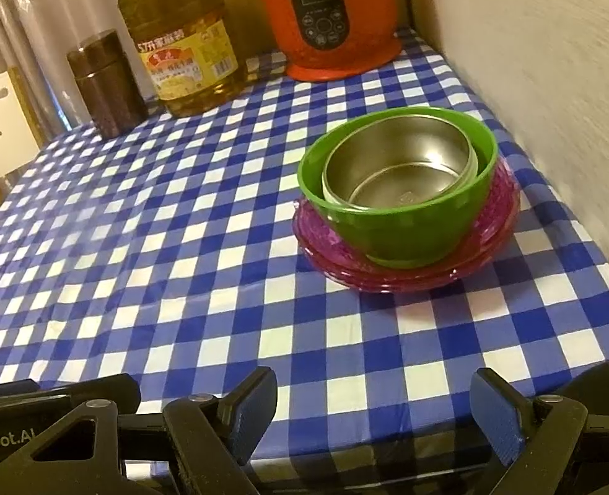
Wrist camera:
1. the bigger bowl at pixel (x=406, y=227) further from lens than the table at pixel (x=139, y=271)
no
2. Depth reading at the spot at (x=363, y=135)? Answer in cm.
Around 37.5 cm.
3. Please report the distance between the lens and the spot at (x=57, y=438). Answer in cm.
Close to 7.5 cm.
4. Let me know the depth of the spot at (x=386, y=474). Answer in cm.
It's about 29.5 cm away.
5. For this image, determine the depth of the spot at (x=343, y=382). Answer in cm.
Somewhere near 31.2 cm.
6. What's the range from the camera to the spot at (x=247, y=95)? Answer in cm.
Estimated at 77.6 cm.
7. Calculate the distance from the spot at (x=343, y=382) to the table at pixel (x=139, y=271). Answer in cm.
They're about 28.0 cm apart.
